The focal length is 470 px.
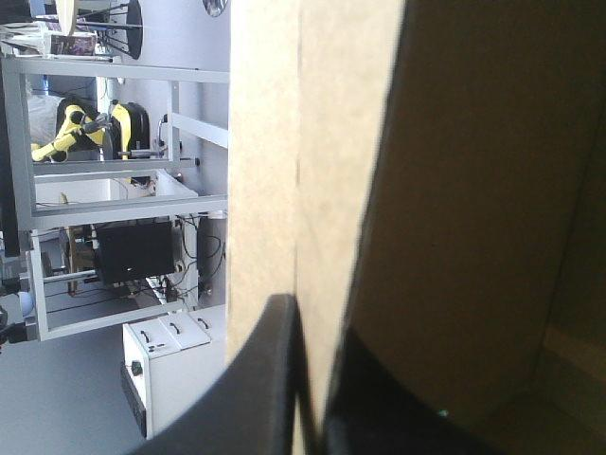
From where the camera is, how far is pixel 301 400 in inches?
3.66

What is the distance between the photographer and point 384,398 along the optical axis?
7.2 cm

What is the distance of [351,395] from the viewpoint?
73 millimetres

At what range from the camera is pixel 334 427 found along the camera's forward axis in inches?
2.53

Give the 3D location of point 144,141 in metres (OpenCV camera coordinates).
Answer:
(-1.077, -0.434, 3.270)

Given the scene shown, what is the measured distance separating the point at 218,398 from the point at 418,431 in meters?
0.030

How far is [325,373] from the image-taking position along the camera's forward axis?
0.267 ft

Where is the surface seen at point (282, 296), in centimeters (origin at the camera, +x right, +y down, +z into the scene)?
(-0.4, 2.3, 11.4)

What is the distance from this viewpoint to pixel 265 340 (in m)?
0.092

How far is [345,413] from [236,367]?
0.077 feet

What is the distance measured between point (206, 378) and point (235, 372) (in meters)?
2.082

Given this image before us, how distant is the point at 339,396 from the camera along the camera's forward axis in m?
0.073

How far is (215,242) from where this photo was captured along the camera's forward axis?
2.596 m

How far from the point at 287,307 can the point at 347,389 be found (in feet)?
0.111

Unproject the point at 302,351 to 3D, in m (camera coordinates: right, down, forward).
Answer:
(0.001, 0.030, 0.095)

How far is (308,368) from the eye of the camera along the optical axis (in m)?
0.091
